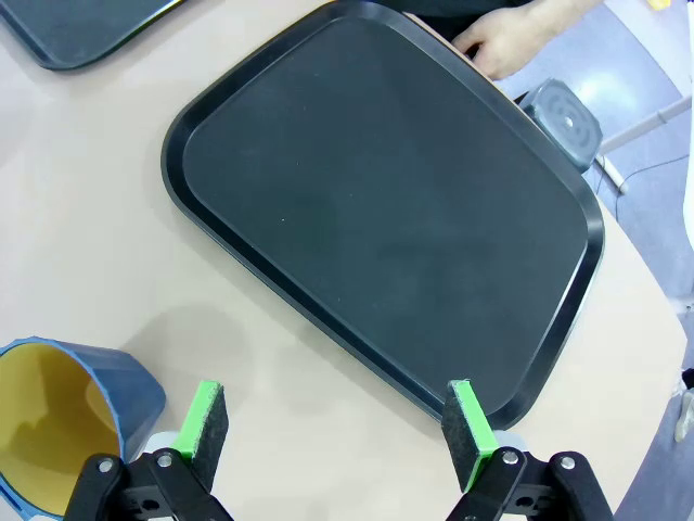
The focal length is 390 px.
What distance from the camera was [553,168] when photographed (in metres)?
0.336

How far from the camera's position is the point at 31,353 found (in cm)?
13.1

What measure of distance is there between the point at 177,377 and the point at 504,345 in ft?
0.803

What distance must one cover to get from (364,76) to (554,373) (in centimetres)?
30.5

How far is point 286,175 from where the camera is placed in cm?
27.1

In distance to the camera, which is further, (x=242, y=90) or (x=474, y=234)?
(x=474, y=234)

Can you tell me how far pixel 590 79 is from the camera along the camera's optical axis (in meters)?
1.633

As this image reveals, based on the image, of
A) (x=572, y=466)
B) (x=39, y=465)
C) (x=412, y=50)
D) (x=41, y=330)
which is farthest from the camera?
(x=412, y=50)

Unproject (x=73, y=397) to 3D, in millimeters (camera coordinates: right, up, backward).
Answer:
(-170, -79, -192)

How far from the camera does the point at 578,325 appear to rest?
0.323 metres

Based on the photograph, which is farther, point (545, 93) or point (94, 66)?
point (545, 93)

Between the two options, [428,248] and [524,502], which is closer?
[524,502]

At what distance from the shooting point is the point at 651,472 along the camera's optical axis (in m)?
1.378

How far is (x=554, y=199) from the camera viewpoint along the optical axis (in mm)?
331

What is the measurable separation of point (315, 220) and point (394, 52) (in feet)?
0.580

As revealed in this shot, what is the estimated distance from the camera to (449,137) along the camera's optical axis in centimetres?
31.1

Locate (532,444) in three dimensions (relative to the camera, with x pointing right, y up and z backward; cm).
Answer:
(16.1, -15.2, -29.3)

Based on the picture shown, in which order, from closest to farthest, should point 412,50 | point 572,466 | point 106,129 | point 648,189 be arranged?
point 572,466 → point 106,129 → point 412,50 → point 648,189

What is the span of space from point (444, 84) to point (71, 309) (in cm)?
35.4

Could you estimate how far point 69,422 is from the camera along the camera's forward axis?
0.180 meters

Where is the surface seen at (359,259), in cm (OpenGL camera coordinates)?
(0.8, 0.7, -27.5)

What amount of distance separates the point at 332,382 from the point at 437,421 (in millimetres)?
79

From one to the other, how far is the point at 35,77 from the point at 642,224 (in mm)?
2214
